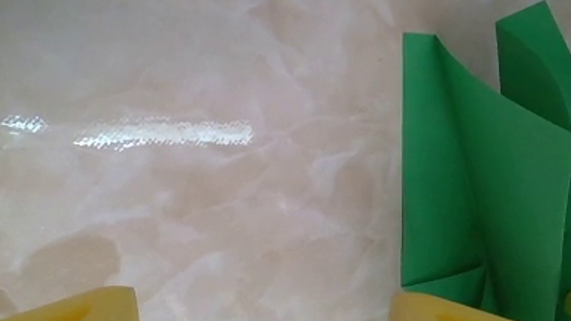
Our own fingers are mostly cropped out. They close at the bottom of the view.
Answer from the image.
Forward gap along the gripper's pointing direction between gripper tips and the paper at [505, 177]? 4.4 inches.
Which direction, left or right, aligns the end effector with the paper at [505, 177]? Right.
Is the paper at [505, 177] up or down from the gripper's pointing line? Down.
